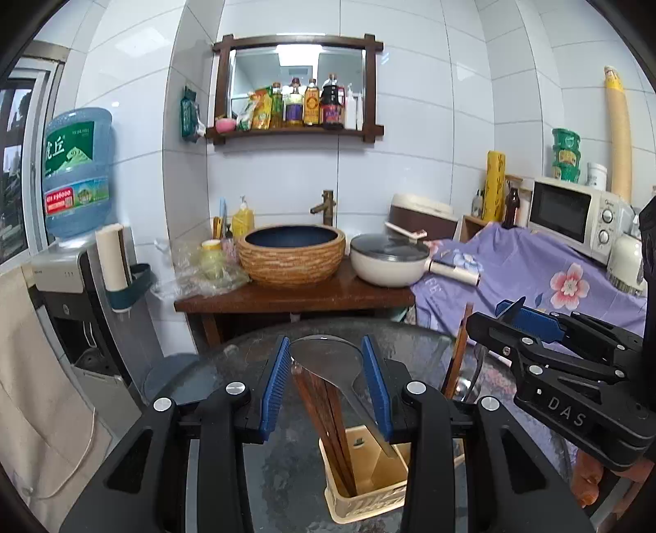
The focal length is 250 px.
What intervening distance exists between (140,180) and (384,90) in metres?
1.077

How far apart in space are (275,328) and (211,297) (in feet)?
0.950

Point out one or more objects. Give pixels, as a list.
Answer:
- clear plastic scoop (328,361)

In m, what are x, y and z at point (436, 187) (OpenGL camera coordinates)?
(0.546, 0.442, -1.127)

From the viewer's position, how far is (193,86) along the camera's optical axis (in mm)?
665

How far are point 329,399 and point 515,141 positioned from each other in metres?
1.421

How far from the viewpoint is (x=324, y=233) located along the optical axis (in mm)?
986

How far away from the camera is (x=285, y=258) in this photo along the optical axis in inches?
28.87

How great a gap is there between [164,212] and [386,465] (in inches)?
33.04

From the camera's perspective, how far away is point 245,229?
40.65 inches

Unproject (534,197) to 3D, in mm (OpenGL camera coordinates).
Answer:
(888, 336, -768)

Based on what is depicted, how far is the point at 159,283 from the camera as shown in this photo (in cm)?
69.9

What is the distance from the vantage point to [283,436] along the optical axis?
1.109ft

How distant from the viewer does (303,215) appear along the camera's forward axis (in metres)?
1.119

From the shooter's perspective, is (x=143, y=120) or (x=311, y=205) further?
(x=311, y=205)

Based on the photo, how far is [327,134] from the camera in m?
0.988

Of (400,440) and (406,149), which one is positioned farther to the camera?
(406,149)
